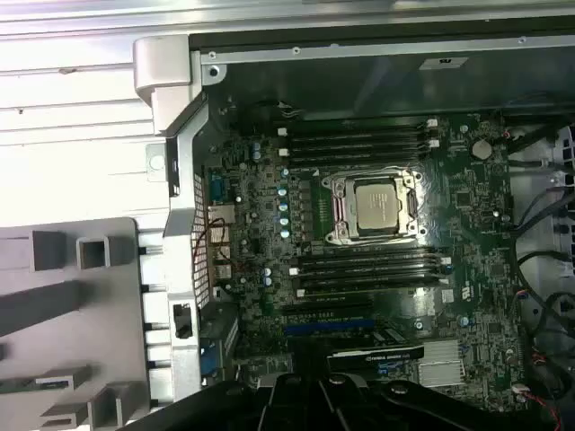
**Could you check if the grey moulded tray at x=54, y=360 is closer to the camera than 0.6 m?**
Yes.

**Give an estimate of the distance between the CPU socket at x=373, y=206 and the grey moulded tray at x=54, y=360. Measure in m.**
0.358 m.

**Between the CPU socket at x=373, y=206 and the spot at x=484, y=61, which is further from where the shot was taken?**
The CPU socket at x=373, y=206.

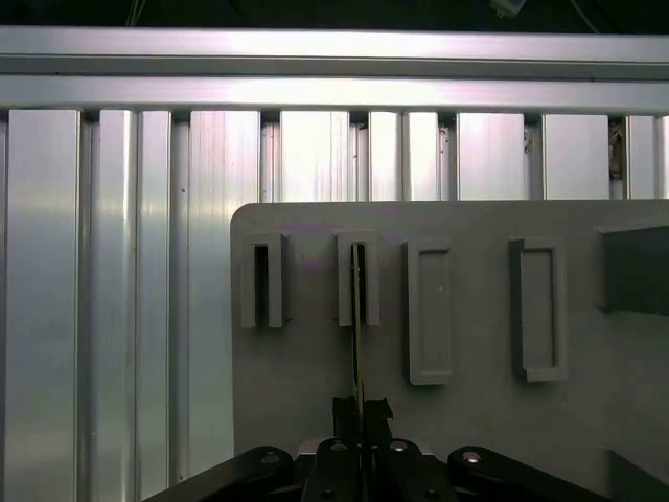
**Could you check if the empty slotted block at x=261, y=280 is closer to the camera than 0.07 m?**
No.

**Give an estimate of the distance between the slotted tray block at x=344, y=280 and the ribbed aluminium table at x=105, y=314. Measure in m.**
0.109 m.

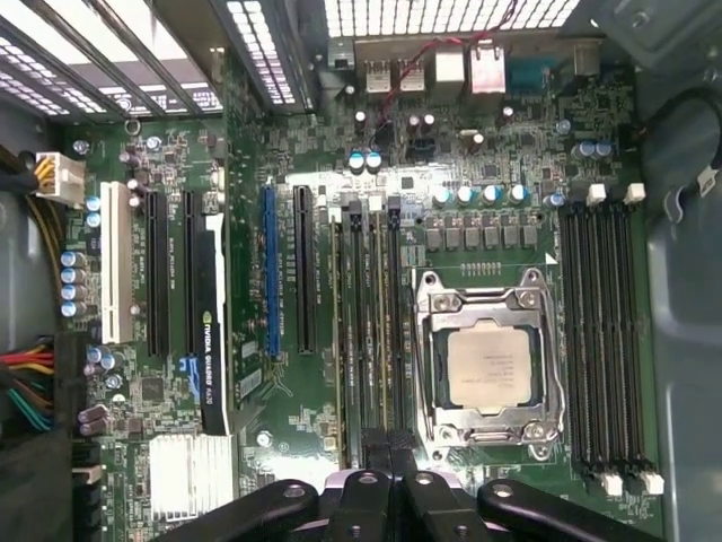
**Could you check if the spot at x=524, y=466 is closer to the camera than 0.13 m?**
No.

**Give an estimate of the distance between the ram at x=384, y=329 and the socket at x=486, y=365. Measure in m.**
0.057 m.

